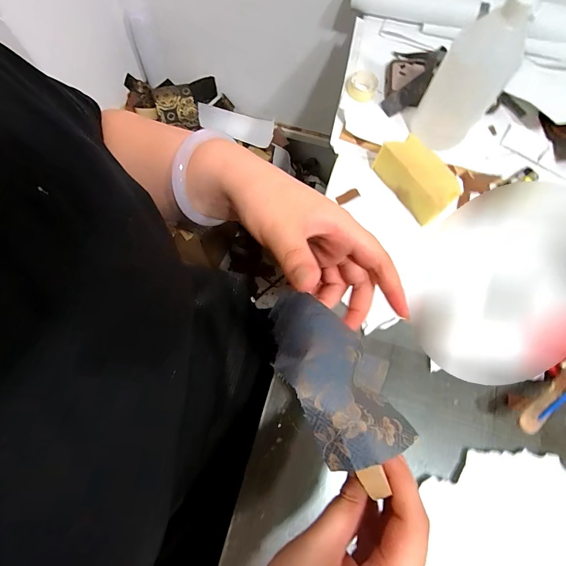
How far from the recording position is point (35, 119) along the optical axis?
191mm

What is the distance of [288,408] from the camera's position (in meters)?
0.348

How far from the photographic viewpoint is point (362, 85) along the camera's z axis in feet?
1.553

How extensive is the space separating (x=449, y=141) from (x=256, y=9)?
0.362 m

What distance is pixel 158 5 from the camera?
62.0 centimetres

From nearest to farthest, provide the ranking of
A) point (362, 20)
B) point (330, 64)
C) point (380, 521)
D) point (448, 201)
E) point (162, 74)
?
point (380, 521) < point (448, 201) < point (362, 20) < point (330, 64) < point (162, 74)

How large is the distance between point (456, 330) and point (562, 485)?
0.181m

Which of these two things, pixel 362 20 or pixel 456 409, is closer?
pixel 456 409

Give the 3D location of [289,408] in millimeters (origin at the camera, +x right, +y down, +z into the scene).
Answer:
(7, 135, 348)

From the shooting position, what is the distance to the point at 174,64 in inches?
29.39

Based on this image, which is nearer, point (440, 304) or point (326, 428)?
point (326, 428)

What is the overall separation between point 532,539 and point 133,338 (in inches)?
16.61

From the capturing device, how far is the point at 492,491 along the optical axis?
0.327m

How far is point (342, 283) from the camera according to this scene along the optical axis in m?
0.274

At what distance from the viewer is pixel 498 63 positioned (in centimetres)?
34.7

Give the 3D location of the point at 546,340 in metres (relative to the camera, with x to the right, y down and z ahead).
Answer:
(0.306, 0.067, 0.374)

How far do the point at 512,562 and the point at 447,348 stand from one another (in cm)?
20.5

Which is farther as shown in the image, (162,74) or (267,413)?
(162,74)

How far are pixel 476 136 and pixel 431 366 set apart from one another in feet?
1.118

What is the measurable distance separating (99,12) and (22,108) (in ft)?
2.436

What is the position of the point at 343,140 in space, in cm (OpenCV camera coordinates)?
(8.5, -20.1, 45.5)

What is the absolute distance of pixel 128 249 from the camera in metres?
0.227

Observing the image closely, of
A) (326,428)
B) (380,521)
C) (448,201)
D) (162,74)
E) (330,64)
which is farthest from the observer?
(162,74)
